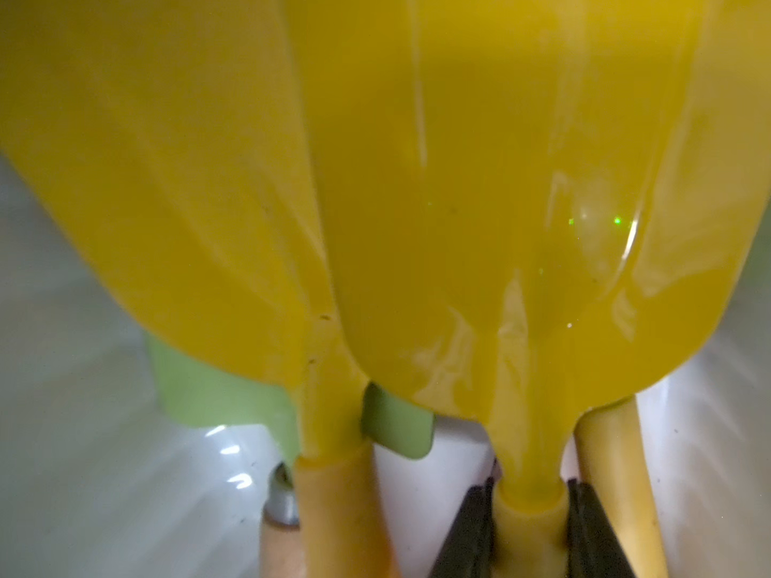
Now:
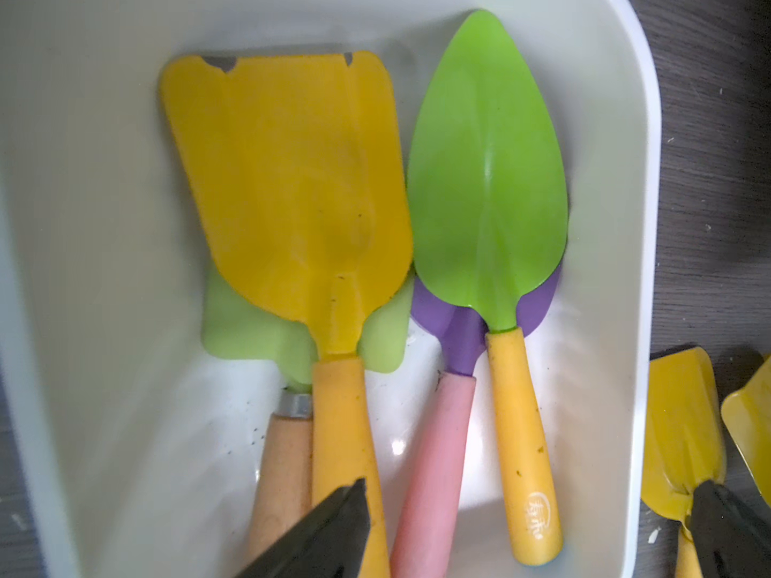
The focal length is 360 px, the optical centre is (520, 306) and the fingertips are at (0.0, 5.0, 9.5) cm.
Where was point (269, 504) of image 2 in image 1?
out of view
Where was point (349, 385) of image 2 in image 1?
[340, 506]
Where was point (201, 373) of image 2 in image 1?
[173, 445]
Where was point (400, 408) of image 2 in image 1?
[443, 482]
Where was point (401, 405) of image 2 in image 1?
[445, 479]
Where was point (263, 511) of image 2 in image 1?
out of view
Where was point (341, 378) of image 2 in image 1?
[326, 498]
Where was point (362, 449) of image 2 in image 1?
out of view
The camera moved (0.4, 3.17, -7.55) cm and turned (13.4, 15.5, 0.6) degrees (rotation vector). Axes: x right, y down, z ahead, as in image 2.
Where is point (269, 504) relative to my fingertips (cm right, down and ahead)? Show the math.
In image 1: out of view, so can't triangulate
Estimated depth: about 13.0 cm
Right of the camera: about -9.1 cm
Down from the camera: about 6.7 cm
Offset = (right, down, depth) - fingertips = (-9.1, 6.7, 13.0) - (0.0, 5.0, 9.5) = (-9.1, 1.7, 3.5) cm
Between the fingers? no
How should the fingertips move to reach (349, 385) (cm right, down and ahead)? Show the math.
In image 1: (340, 506)
Lens distortion: small
Without the rotation = (340, 506) rotated by (-13.4, -15.5, -0.6) degrees = (136, 710)
Disparity in y = 710 - 385 = 325 px
Pixels from centre = 710 - 306 = 404 px
Depth = (focal length * move down - pixels from centre * move ahead) / disparity = (360 * 3.17 - 404 * (-7.55)) / 325 = (1141.2 - (-3050.2)) / 325 = 4191.4 / 325 = 12.9 cm
Right of the camera = (x - centre x) * depth / focal length = (349 - 520) * 12.9 / 360 = -6.1 cm
Down from the camera = (y - centre y) * depth / focal length = (385 - 306) * 12.9 / 360 = 2.8 cm
Offset = (right, down, depth) - fingertips = (-6.1, 2.8, 12.9) - (0.0, 5.0, 9.5) = (-6.1, -2.2, 3.4) cm
Between the fingers? no
